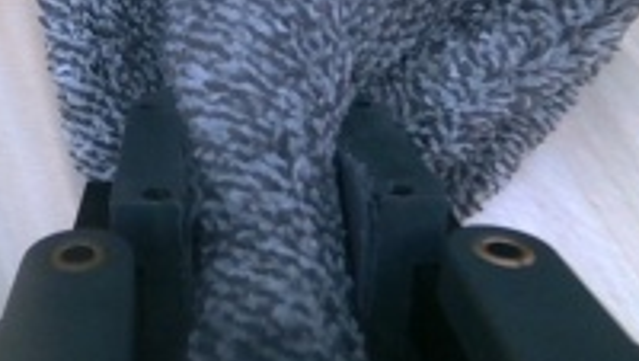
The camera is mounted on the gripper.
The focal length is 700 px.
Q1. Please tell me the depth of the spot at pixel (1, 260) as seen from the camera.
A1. 13.2 centimetres from the camera.

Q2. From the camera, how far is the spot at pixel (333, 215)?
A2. About 7.6 centimetres from the camera.

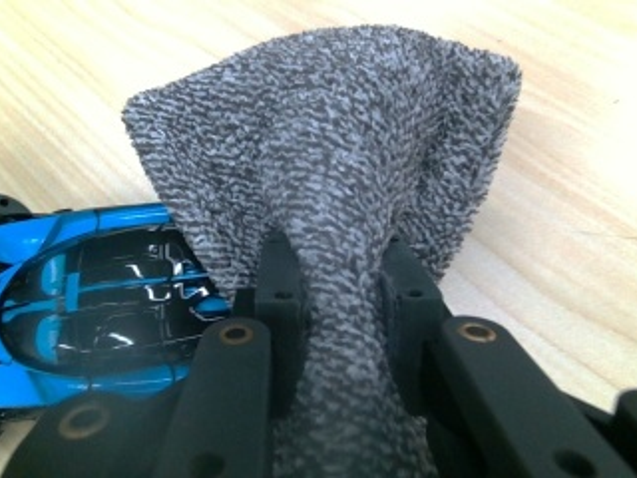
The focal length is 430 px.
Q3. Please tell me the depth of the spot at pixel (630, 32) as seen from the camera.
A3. 19.0 centimetres from the camera.

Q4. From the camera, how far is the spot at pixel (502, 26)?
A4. About 19.3 centimetres from the camera.

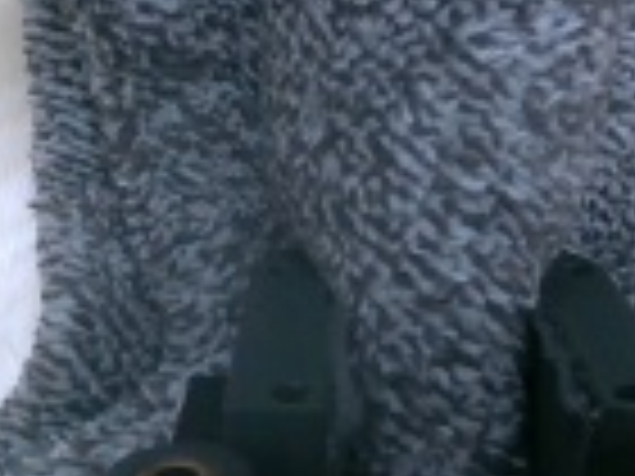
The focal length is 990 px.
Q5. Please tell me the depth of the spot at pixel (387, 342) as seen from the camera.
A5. 7.7 centimetres from the camera.

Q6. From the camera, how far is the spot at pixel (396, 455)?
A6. About 7.7 centimetres from the camera.

